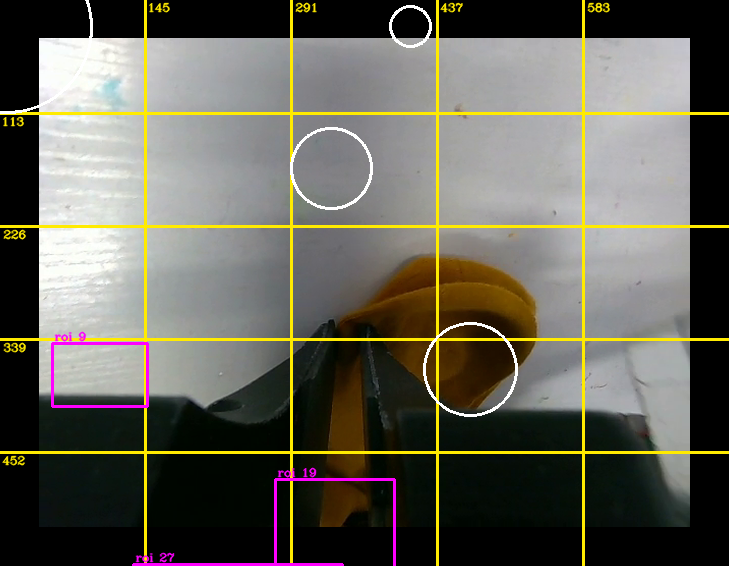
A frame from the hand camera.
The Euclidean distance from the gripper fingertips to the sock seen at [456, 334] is 47 mm.
